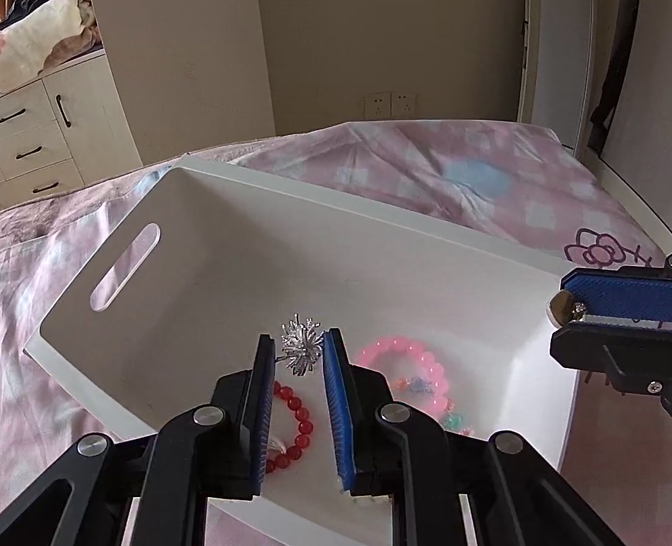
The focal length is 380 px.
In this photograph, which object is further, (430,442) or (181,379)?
(181,379)

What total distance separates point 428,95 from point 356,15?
363 millimetres

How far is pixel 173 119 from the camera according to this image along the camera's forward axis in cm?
82.7

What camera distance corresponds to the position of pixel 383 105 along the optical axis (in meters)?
1.08

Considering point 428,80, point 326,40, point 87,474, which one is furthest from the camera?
point 428,80

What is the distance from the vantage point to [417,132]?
17.09 inches

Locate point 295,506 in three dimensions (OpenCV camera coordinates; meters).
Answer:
(-0.021, 0.148, 0.203)

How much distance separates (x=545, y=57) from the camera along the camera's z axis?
950mm

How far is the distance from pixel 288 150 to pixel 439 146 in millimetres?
182

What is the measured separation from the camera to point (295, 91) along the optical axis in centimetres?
95.6

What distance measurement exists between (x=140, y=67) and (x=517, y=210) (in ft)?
2.75

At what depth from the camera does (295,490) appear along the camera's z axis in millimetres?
212

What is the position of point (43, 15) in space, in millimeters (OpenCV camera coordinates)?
(-897, -809, 693)

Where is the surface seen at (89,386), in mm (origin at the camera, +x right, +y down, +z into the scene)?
(-123, 61, 156)

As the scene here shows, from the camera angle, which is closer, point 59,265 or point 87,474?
point 87,474

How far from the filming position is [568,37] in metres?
0.92

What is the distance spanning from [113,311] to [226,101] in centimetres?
76.0

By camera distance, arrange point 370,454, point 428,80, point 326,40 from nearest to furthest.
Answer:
1. point 370,454
2. point 326,40
3. point 428,80

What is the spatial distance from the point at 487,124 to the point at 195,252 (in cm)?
42.3

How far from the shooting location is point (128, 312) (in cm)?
24.9

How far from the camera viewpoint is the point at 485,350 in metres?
0.26

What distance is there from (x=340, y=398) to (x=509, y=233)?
311 millimetres

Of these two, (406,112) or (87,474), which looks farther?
(406,112)
